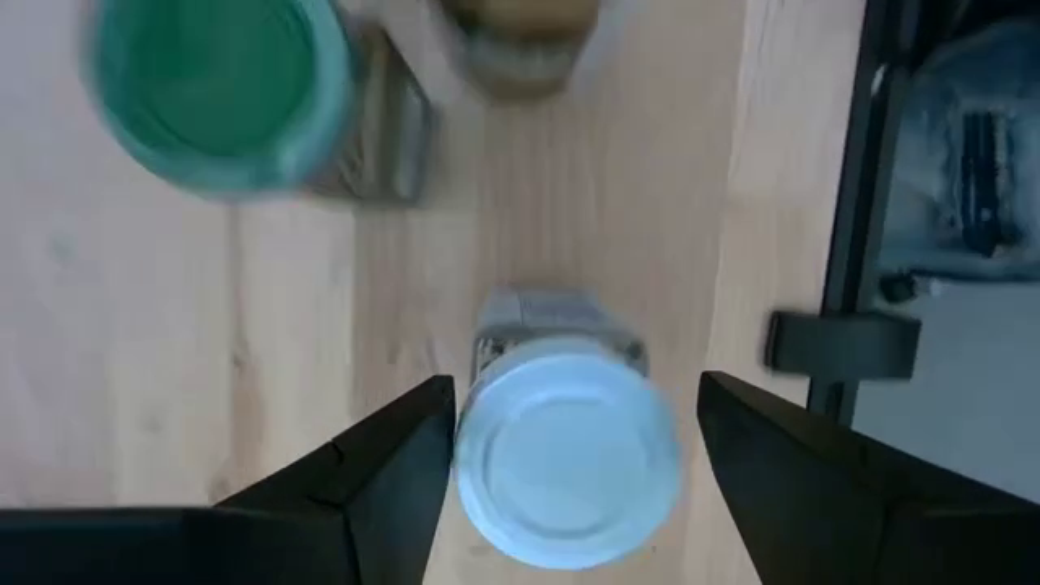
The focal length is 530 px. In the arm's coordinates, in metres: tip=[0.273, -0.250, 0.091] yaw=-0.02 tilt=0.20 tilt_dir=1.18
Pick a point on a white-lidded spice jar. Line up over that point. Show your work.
White-lidded spice jar: pixel (566, 459)
Going straight down, the gripper lands at: (572, 388)
Error right in the picture ~ -0.003 m
Error up in the picture ~ -0.011 m
Picture right, in the arm's axes = (cos(yaw), sin(yaw)) = (cos(-0.02), sin(-0.02)) = (1.000, -0.020)
Picture up, in the arm's axes = (-sin(yaw), cos(yaw)) = (0.020, 1.000)
Move = error right * picture right + error up * picture up = -0.003 * (1.000, -0.020) + (-0.011) * (0.020, 1.000) = (-0.003, -0.011) m
New position = tip + move = (0.273, -0.250) + (-0.003, -0.011) = (0.270, -0.261) m
Length of the move = sqrt((-0.003)**2 + (-0.011)**2) = 0.011 m
Lined up to begin with (within 0.02 m)? 0.011 < 0.02, so yes
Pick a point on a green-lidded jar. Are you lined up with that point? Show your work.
Green-lidded jar: pixel (220, 82)
Going straight down, the gripper lands at: (572, 388)
Error right in the picture ~ -0.063 m
Error up in the picture ~ 0.059 m
Picture right, in the arm's axes = (cos(yaw), sin(yaw)) = (cos(-0.02), sin(-0.02)) = (1.000, -0.020)
Picture up, in the arm's axes = (-sin(yaw), cos(yaw)) = (0.020, 1.000)
Move = error right * picture right + error up * picture up = -0.063 * (1.000, -0.020) + 0.059 * (0.020, 1.000) = (-0.062, 0.060) m
New position = tip + move = (0.273, -0.250) + (-0.062, 0.060) = (0.211, -0.190) m
Length of the move = sqrt((-0.062)**2 + 0.060**2) = 0.086 m
Lined up (within 0.02 m)? 0.086 >= 0.02, so no
